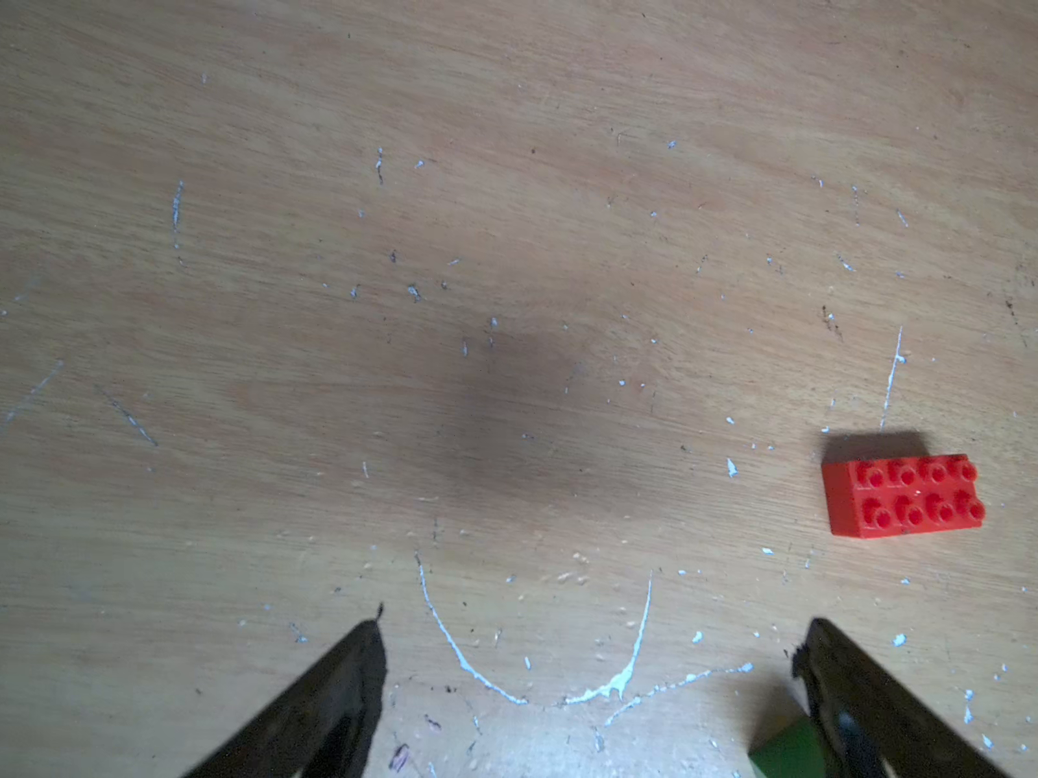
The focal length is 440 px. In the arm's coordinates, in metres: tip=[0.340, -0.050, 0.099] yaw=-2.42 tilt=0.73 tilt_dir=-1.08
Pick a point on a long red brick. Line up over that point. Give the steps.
Long red brick: pixel (904, 494)
Going straight down, the gripper lands at: (541, 576)
Gap right in the image ~ 0.162 m
Gap up in the image ~ 0.031 m
Image right, in the arm's axes = (cos(yaw), sin(yaw)) = (cos(-2.42), sin(-2.42)) = (-0.751, -0.661)
Image up, in the arm's axes = (-sin(yaw), cos(yaw)) = (0.661, -0.751)
Move = gap right * image right + gap up * image up = 0.162 * (-0.751, -0.661) + 0.031 * (0.661, -0.751) = (-0.101, -0.130) m
Goal = tip + move = (0.340, -0.050) + (-0.101, -0.130) = (0.239, -0.180) m
Length of the move = sqrt((-0.101)**2 + (-0.130)**2) = 0.165 m
Lined up before moving (within 0.02 m)? 0.165 >= 0.02, so no
